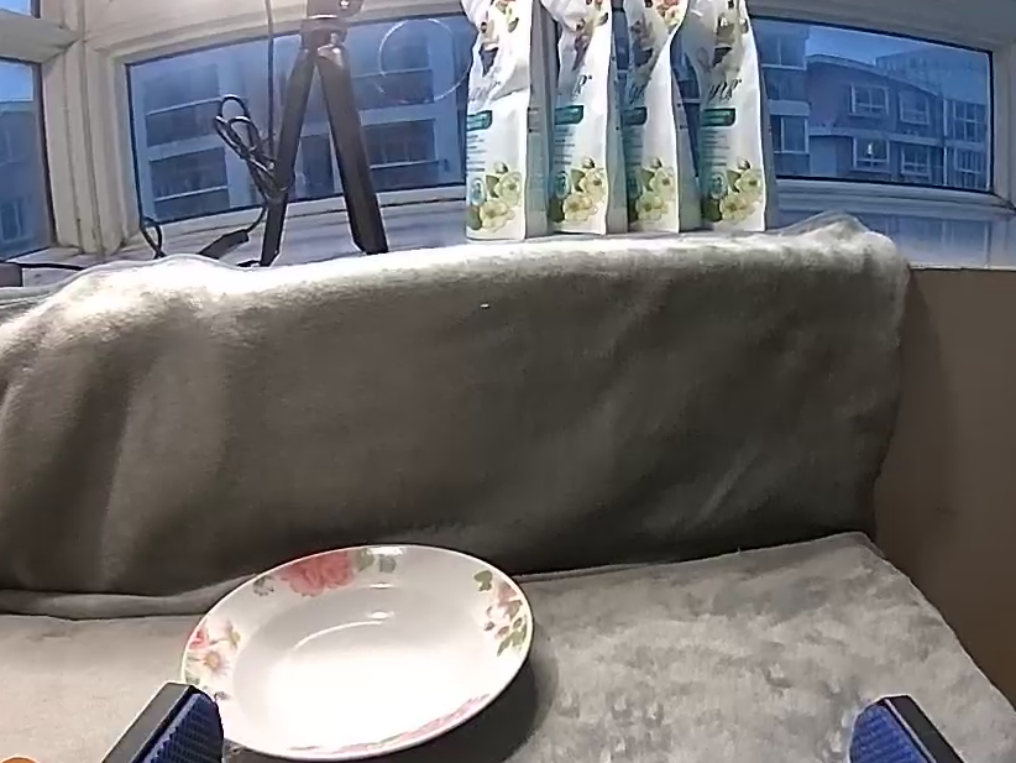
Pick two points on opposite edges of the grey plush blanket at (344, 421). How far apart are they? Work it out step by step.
Actual size ≈ 16.8 cm
Edge pixels: (334, 261), (352, 542)
Size in the image = sqrt((352 - 334)^2 + (542 - 261)^2) = 282 px
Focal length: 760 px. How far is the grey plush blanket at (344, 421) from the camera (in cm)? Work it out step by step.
Distance = focal length * actual size / size in the image = 760 * 16.8 / 282 = 45.3 cm
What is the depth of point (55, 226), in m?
0.984
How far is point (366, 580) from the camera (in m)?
0.434
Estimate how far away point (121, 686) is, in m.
0.374
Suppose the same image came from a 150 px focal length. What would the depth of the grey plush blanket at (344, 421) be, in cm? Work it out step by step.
Distance = focal length * actual size / size in the image = 150 * 16.8 / 282 = 8.9 cm
